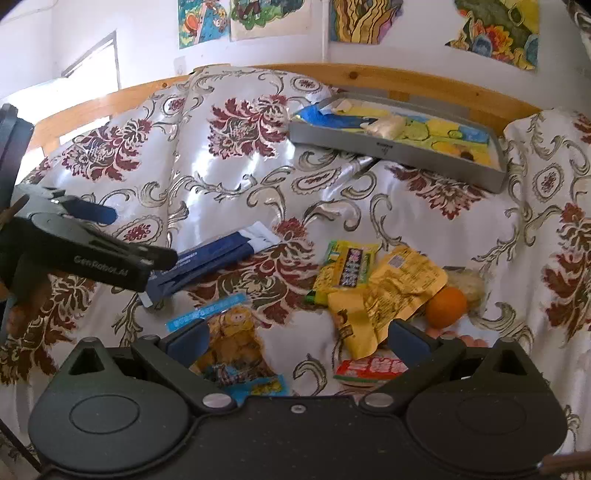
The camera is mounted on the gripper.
- dist the pale wrapped snack near (382,127) to the grey tray near (392,148): 6.7 centimeters
- direct distance the spot at (328,225)–the spot at (452,418): 29.7 centimeters
- depth at the pale wrapped snack near (382,127): 39.7 centimeters
- the spot at (328,225) camera distance: 33.3 centimeters
